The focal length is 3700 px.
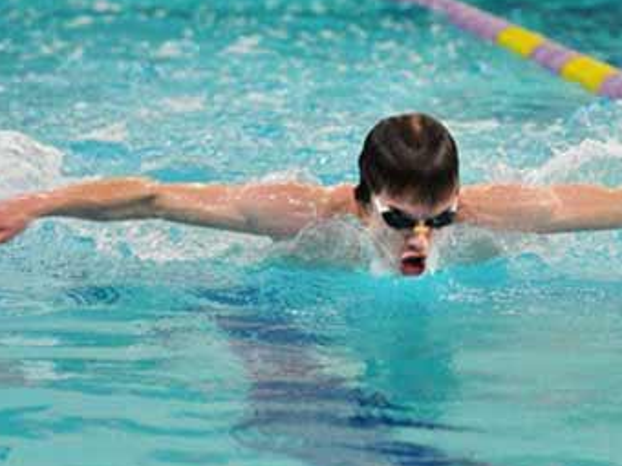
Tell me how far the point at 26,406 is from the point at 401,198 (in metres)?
0.99

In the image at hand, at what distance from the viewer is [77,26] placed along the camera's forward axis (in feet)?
53.4

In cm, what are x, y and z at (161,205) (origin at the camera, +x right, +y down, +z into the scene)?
(-30, -6, 756)

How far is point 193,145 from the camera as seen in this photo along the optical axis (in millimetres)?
11526

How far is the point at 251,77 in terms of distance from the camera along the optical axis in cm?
1408

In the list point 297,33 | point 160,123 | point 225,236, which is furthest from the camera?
point 297,33

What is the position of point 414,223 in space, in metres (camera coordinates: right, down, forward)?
(0.20, -0.02, 7.20)

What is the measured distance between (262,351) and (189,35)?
344 inches

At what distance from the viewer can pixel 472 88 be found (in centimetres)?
1402

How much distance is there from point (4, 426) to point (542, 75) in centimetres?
863

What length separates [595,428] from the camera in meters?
6.36

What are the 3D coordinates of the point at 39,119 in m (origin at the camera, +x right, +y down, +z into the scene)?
(-0.90, -0.38, 12.33)

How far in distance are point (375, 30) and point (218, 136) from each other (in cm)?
486

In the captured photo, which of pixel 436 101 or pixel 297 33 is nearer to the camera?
pixel 436 101

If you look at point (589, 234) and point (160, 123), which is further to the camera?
point (160, 123)

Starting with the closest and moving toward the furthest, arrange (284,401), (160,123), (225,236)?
(284,401)
(225,236)
(160,123)

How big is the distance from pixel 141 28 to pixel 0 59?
5.52 ft

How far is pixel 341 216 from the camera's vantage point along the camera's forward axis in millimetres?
7883

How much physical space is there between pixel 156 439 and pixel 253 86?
7.55m

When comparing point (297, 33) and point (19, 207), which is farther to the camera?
point (297, 33)

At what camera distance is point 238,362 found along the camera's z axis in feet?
23.4

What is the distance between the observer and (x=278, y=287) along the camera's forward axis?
826cm

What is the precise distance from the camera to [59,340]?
7.45 m
